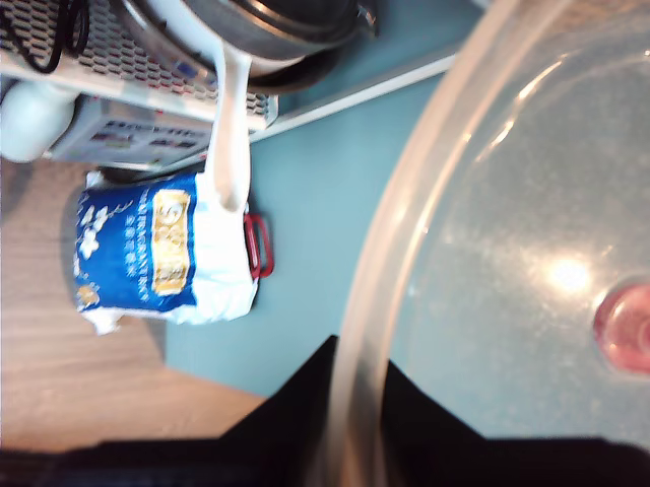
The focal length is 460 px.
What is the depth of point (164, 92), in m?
0.481
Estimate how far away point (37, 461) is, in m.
0.757
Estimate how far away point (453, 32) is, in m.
0.395
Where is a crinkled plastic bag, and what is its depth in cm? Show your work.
Pixel: (160, 253)
Edges: (156, 181), (169, 320)
Size in the image = √((169 - 156)² + (320 - 181)²) = 140 px
Real size ≈ 23.2 cm
Depth = focal length × real size / size in the image = 460 × 23.2 / 140 = 76.2 cm
